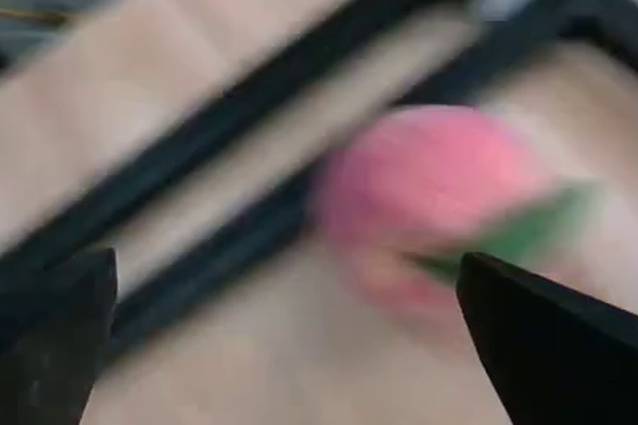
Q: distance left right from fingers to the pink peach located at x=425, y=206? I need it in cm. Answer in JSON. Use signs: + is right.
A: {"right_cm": 4.4}
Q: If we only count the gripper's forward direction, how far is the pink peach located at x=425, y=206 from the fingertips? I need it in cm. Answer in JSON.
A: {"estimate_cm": 5.5}
